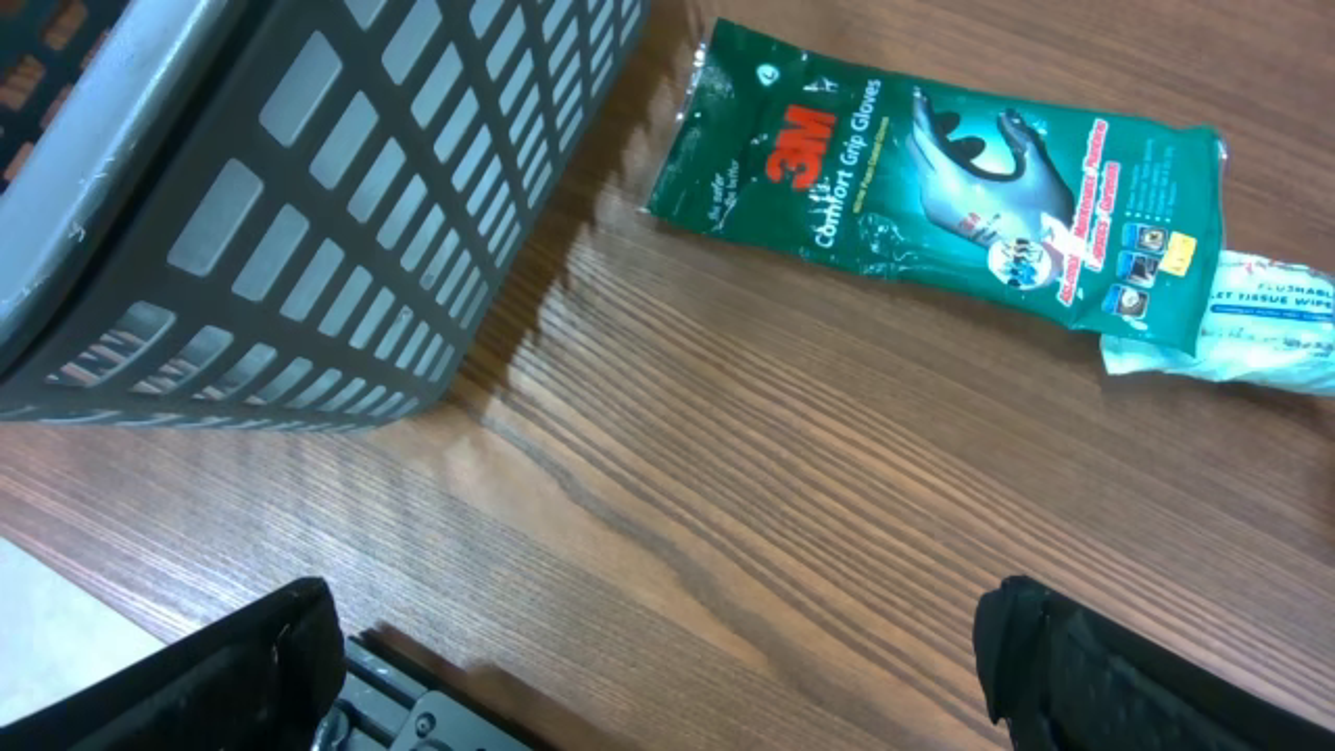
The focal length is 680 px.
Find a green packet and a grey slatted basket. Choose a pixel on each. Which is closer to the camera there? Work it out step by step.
Green packet: at (1031, 205), depth ≈ 36.6 cm
Grey slatted basket: at (272, 303), depth ≈ 18.7 cm
Comparison: 18.7 < 36.6
Closer to the camera: grey slatted basket
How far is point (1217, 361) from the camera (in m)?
0.345
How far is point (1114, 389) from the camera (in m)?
0.374
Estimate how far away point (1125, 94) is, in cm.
41.4
